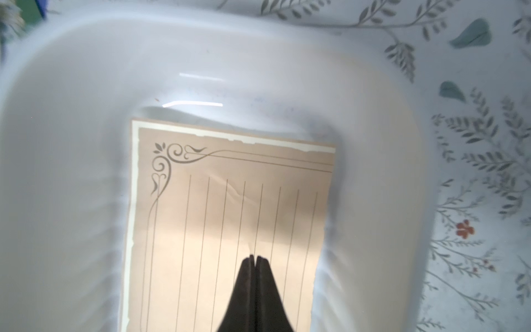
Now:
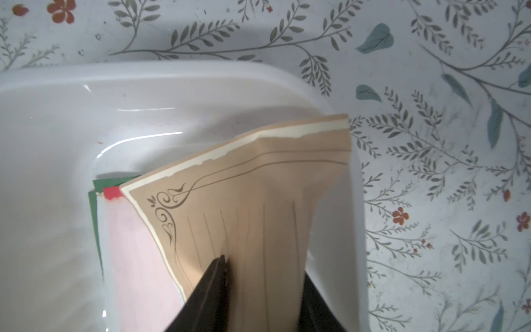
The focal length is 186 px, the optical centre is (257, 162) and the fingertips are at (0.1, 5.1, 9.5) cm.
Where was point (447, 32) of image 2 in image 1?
out of view
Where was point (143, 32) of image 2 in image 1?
out of view
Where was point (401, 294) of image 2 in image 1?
[451, 313]
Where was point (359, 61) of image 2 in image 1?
[449, 56]
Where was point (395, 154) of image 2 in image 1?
[471, 162]
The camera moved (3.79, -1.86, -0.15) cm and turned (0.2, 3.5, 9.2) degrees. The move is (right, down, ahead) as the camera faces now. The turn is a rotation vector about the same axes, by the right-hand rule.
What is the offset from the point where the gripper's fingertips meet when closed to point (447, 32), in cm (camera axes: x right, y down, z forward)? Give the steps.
Same point in image 1: out of view, so can't triangulate
Depth by eye ≈ 15.2 cm
Right of the camera ≈ 15.6 cm
Down from the camera ≈ -10.0 cm
Offset = (right, down, depth) - fingertips = (15.6, -10.0, 15.2) - (0.1, 5.1, 9.5) = (15.5, -15.1, 5.7) cm
Is that point where the fingertips would close? no
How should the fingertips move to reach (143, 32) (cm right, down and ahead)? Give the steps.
Same point in image 1: out of view, so can't triangulate
Depth by eye ≈ 12.3 cm
Right of the camera ≈ -7.6 cm
Down from the camera ≈ -8.0 cm
Offset = (right, down, depth) - fingertips = (-7.6, -8.0, 12.3) - (0.1, 5.1, 9.5) = (-7.7, -13.1, 2.8) cm
Is that point where the fingertips would close? no
